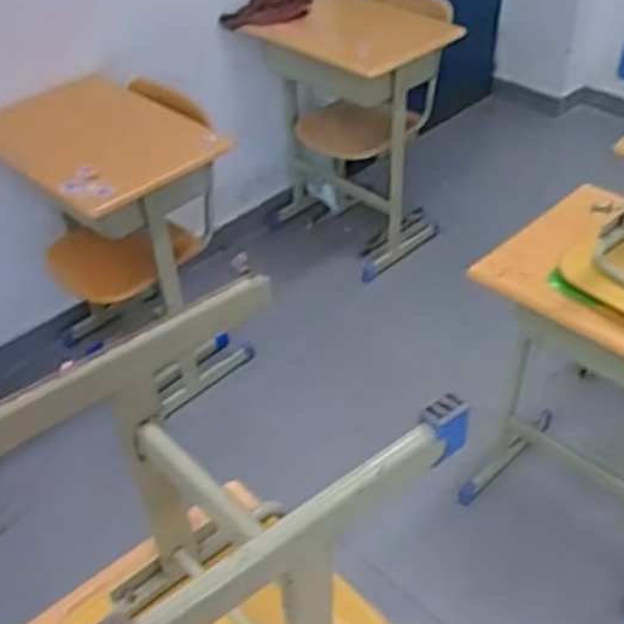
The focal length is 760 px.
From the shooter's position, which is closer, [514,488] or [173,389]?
[514,488]

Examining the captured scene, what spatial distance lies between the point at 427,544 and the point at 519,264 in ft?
2.722

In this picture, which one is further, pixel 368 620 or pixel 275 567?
pixel 368 620

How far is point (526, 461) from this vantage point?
2024 mm

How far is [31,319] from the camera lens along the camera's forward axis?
256.3cm

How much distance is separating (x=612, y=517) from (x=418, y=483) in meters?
0.515

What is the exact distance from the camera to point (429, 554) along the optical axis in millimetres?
1902

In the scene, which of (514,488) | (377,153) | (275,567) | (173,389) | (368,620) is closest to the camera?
(275,567)

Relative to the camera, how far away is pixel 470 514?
197.2 cm

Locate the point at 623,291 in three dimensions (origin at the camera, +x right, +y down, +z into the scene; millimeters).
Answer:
(566, -32, 1384)

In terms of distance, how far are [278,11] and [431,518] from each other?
1669mm

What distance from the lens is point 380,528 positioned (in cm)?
188.4

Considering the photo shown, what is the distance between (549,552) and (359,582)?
20.42 inches

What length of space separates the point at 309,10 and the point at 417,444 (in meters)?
2.238

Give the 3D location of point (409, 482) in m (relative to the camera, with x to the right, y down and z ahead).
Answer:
(0.259, 0.454, 1.967)

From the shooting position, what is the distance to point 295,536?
53.7 centimetres

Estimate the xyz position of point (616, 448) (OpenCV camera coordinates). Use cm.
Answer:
(81.3, 36.9, 199.1)

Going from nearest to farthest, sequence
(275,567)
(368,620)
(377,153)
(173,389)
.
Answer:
(275,567)
(368,620)
(173,389)
(377,153)

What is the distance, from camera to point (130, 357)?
2.339ft

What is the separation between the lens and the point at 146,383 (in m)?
0.744

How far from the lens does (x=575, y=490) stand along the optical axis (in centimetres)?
197.9

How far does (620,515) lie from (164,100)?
5.221 ft
